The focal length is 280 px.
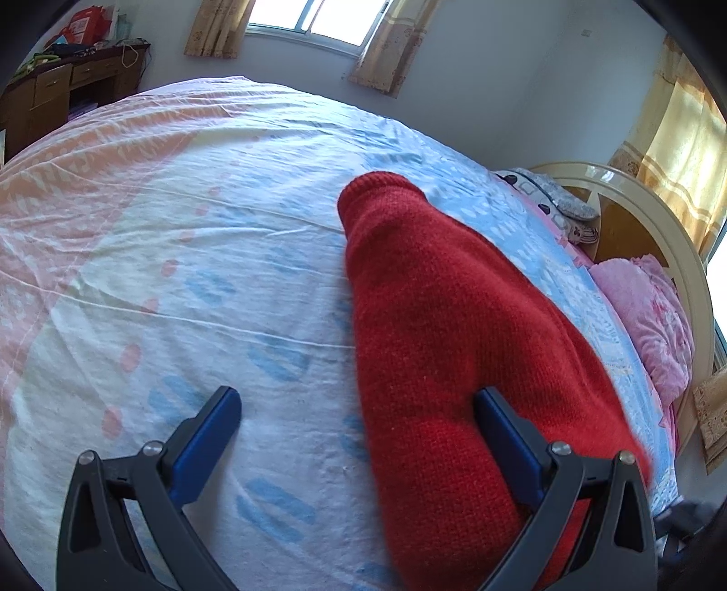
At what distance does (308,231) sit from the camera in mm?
202

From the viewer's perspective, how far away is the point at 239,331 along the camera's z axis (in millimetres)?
127

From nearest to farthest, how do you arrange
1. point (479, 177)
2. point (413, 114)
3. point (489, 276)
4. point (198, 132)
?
1. point (489, 276)
2. point (198, 132)
3. point (479, 177)
4. point (413, 114)

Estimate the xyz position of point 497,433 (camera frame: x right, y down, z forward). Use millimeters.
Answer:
(54, 46, 87)

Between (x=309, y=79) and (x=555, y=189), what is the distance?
64.39 inches

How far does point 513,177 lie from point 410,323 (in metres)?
1.511

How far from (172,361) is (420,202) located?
0.175m

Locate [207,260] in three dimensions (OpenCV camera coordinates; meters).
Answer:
(-0.085, -0.029, 0.147)

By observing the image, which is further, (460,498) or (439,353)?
(439,353)

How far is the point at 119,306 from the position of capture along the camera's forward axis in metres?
0.104

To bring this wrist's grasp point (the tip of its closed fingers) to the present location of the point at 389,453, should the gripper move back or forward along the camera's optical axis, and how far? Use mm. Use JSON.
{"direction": "back", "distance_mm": 34}

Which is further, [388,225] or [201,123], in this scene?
[201,123]

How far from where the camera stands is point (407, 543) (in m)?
0.072

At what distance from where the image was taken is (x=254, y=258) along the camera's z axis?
0.162 m

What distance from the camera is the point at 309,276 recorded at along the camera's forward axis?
0.170 metres

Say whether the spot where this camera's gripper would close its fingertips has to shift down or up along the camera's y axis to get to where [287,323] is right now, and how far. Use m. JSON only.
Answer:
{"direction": "up", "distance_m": 0.027}

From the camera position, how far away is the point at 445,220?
0.168 meters

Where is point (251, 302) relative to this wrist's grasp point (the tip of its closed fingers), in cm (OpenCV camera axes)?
(-5.4, -3.9, 1.0)

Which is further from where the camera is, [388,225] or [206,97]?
[206,97]

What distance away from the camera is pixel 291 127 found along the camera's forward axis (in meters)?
0.386

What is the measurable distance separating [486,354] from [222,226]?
0.179m

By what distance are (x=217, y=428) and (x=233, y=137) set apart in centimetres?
34.3

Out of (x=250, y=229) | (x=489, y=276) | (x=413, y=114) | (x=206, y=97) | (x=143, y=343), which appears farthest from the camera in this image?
(x=413, y=114)

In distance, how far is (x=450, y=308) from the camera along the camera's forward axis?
0.400ft

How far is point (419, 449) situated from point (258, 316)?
0.323 ft

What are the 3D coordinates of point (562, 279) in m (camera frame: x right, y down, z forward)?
(0.409, -0.059, 0.430)

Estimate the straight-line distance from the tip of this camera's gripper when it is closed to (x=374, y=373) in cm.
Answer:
1.7
